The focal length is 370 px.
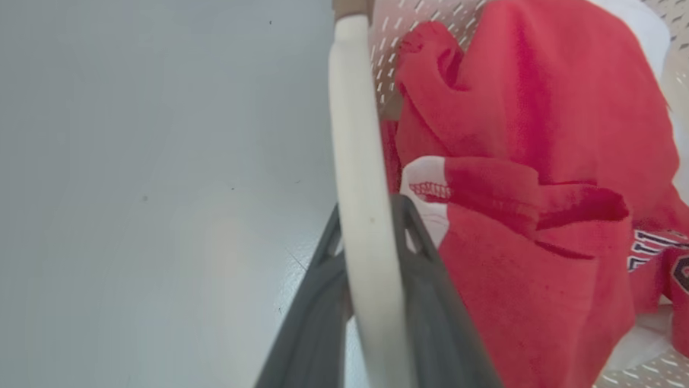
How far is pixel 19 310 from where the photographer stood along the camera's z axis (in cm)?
23.8

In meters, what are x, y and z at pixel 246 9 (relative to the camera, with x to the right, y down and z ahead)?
(-0.064, -0.119, 0.231)

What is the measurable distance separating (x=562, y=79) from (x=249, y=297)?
205 millimetres

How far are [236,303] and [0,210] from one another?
6.10 inches

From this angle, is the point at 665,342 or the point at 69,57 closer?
the point at 665,342

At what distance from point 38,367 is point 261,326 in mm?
132

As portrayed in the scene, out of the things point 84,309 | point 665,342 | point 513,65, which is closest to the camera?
point 513,65

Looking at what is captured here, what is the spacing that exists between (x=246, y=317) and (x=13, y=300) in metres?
0.139

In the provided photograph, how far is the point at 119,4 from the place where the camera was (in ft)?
0.769

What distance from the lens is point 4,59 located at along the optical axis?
23.9cm

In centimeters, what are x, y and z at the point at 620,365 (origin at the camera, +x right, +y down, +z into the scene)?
(14.2, 8.9, 18.4)

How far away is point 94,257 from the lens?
0.776 ft

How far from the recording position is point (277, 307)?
234 mm

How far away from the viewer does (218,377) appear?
0.234 metres

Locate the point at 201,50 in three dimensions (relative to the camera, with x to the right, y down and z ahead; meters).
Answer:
(-0.091, -0.091, 0.234)

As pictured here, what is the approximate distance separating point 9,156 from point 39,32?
81mm

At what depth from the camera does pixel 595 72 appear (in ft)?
0.486

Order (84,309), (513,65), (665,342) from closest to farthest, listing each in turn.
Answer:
1. (513,65)
2. (665,342)
3. (84,309)

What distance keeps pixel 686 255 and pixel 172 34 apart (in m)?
0.313

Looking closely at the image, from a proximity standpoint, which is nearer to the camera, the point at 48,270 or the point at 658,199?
the point at 658,199

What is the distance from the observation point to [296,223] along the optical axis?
233mm

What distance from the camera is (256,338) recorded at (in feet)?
0.767
